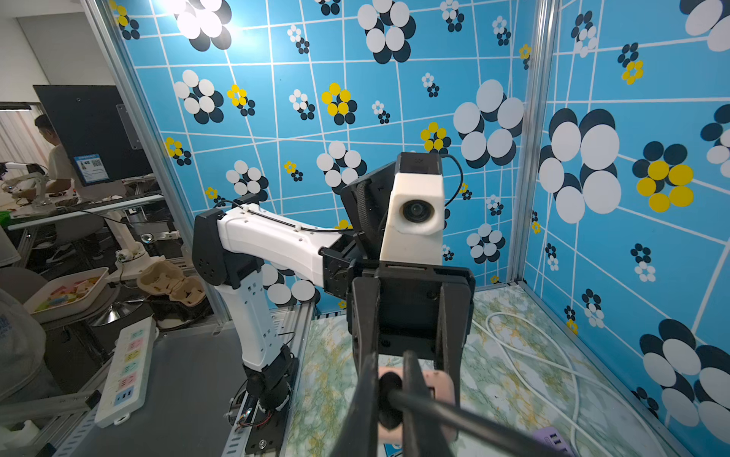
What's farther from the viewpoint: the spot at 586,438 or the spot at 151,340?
the spot at 151,340
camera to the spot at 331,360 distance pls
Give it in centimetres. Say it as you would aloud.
sixty-eight centimetres
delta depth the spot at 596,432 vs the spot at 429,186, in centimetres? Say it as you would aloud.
thirty-two centimetres
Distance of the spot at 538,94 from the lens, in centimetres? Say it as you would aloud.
sixty-nine centimetres
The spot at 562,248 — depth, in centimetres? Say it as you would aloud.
seventy centimetres
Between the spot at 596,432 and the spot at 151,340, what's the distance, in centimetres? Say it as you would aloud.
one hundred thirteen centimetres
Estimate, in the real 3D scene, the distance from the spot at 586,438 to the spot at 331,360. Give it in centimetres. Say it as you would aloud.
fifty-five centimetres
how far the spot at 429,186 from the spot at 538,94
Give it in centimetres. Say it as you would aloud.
seventy-three centimetres
